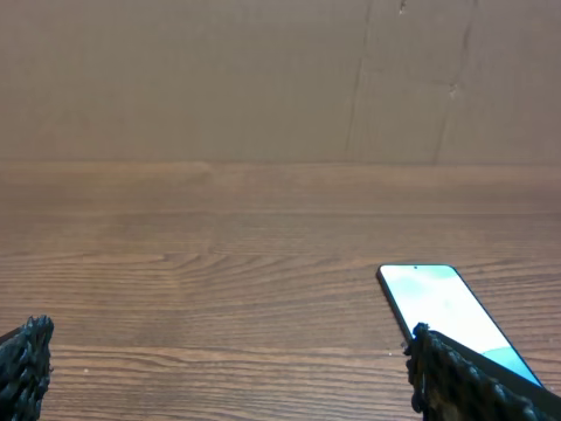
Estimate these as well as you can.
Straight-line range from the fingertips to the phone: 12 inches.
